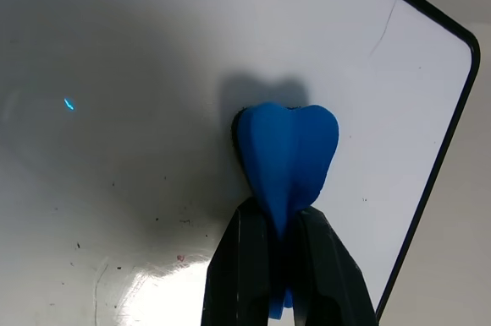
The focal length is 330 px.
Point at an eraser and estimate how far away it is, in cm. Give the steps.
Location: (285, 159)
Opposite edges: (249, 180), (337, 144)
Span in the image = √((337 - 249)² + (180 - 144)²) = 95 px
True span ≈ 3.3 cm
Depth = focal length · true span / span in the image = 330 · 3.3 / 95 = 11.5 cm
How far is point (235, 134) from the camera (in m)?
0.12
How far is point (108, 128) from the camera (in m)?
0.10
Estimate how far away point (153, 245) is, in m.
0.12
